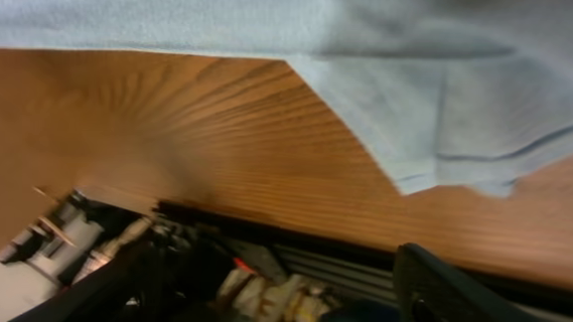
1. The cloth seen at <444, 48> within 7 inches of the fingers' ends? Reply YES or NO.
YES.
